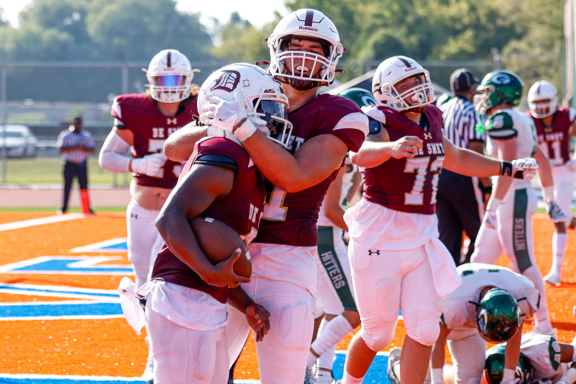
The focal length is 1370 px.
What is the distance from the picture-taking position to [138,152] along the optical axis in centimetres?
964

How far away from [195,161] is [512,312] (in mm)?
2657

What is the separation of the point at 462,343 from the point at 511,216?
10.3 ft

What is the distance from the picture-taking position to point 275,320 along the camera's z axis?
16.5ft

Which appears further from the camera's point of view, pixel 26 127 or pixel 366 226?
pixel 26 127

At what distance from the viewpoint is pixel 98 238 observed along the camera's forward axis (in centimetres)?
2055

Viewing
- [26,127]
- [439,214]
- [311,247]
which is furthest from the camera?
[26,127]

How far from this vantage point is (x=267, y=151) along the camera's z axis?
15.1 ft

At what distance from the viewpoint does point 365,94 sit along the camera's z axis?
882 cm

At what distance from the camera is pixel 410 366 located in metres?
6.61

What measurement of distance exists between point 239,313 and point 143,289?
1.41ft

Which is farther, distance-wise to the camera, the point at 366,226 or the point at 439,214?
the point at 439,214

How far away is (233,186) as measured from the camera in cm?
455

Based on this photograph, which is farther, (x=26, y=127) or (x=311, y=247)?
(x=26, y=127)

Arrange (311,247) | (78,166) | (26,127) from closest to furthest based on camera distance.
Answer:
(311,247) < (78,166) < (26,127)

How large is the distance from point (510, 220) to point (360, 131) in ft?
18.6

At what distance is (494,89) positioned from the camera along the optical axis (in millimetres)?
10766

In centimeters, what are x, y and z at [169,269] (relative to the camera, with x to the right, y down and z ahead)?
(-41, 27, 468)

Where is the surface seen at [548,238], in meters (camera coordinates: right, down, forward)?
(3.82, 0.68, 19.98)

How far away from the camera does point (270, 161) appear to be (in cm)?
462

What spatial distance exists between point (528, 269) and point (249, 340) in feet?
7.00

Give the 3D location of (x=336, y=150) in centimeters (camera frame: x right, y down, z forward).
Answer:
(18, -15, 499)

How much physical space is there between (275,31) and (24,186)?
1179 inches
